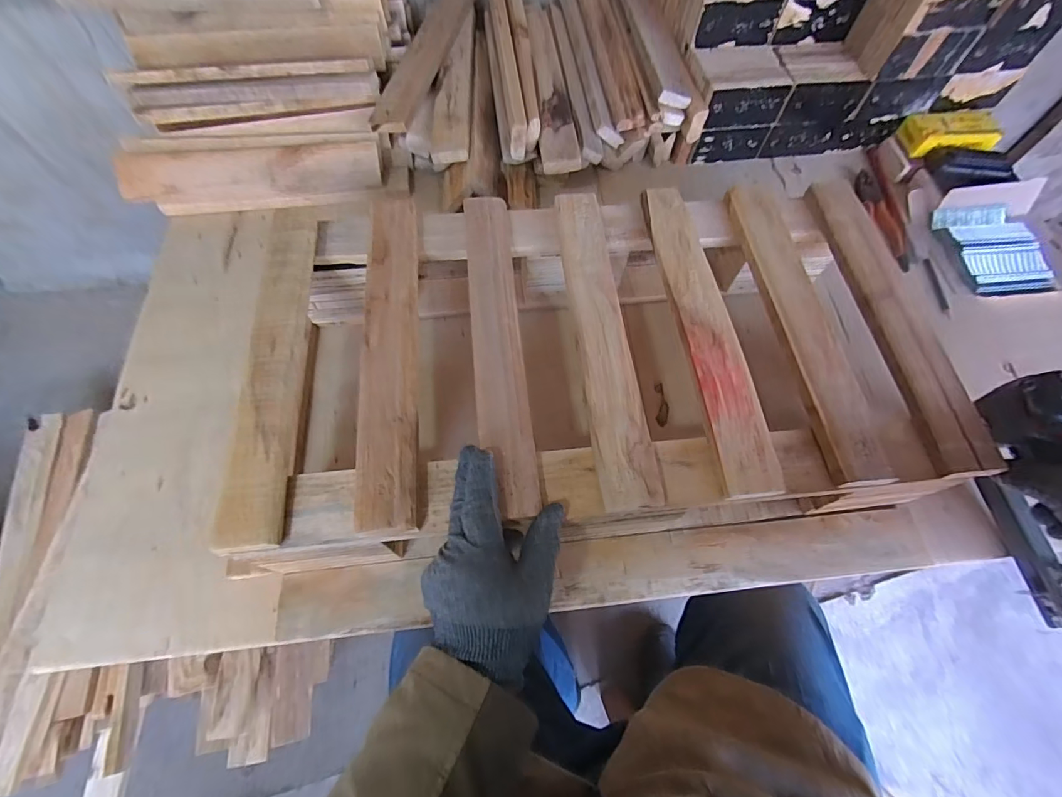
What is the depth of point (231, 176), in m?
0.647
